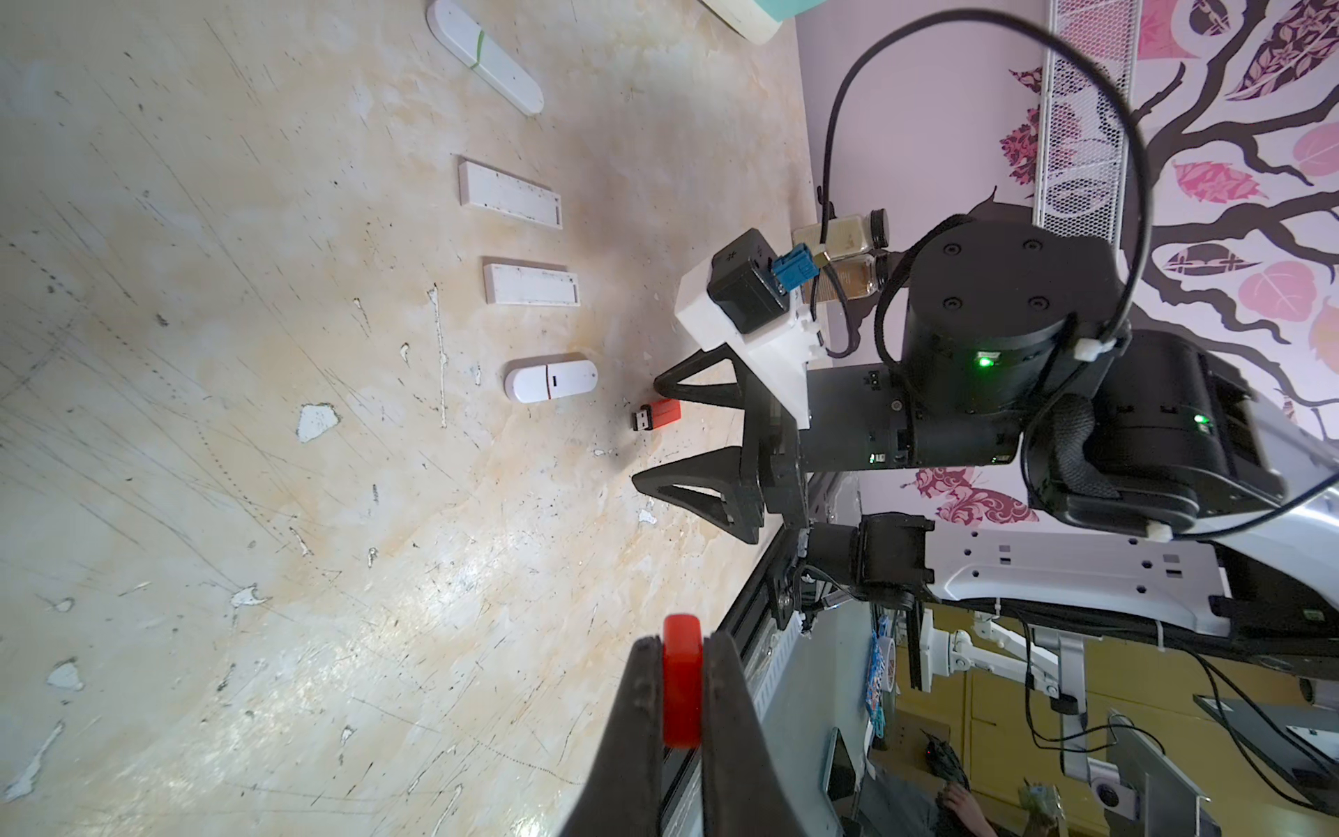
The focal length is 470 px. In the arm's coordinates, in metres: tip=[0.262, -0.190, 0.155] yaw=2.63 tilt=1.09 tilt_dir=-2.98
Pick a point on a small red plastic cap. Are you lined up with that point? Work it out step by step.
Small red plastic cap: pixel (681, 635)
Going straight down, the gripper lands at: (356, 573)
Error right in the image ≈ -0.006 m (as if seen from straight overhead; perspective puts the point's pixel right of the landing spot)
Error up in the image ≈ 0.008 m (as if seen from straight overhead; perspective puts the point's pixel below the landing spot)
Image right, in the arm's axes = (cos(yaw), sin(yaw)) = (cos(2.63), sin(2.63)) = (-0.872, 0.490)
Image up, in the arm's axes = (-sin(yaw), cos(yaw)) = (-0.490, -0.872)
Move = error right · image right + error up · image up = -0.006 · (-0.872, 0.490) + 0.008 · (-0.490, -0.872) = (0.001, -0.010) m
Goal = tip + move = (0.262, -0.190) + (0.001, -0.010) = (0.263, -0.200) m
Length of the move = √(0.001² + (-0.010)²) = 0.010 m
Lined up (within 0.02 m)? 0.010 < 0.02, so yes
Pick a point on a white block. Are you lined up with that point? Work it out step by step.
White block: pixel (490, 190)
Going straight down, the gripper lands at: (356, 573)
Error right in the image ≈ 0.040 m
Error up in the image ≈ 0.157 m
Image right, in the arm's axes = (cos(yaw), sin(yaw)) = (cos(2.63), sin(2.63)) = (-0.872, 0.490)
Image up, in the arm's axes = (-sin(yaw), cos(yaw)) = (-0.490, -0.872)
Move = error right · image right + error up · image up = 0.040 · (-0.872, 0.490) + 0.157 · (-0.490, -0.872) = (-0.112, -0.117) m
Goal = tip + move = (0.262, -0.190) + (-0.112, -0.117) = (0.150, -0.307) m
Length of the move = √((-0.112)² + (-0.117)²) = 0.162 m
Lined up (within 0.02 m)? 0.162 ≥ 0.02, so no
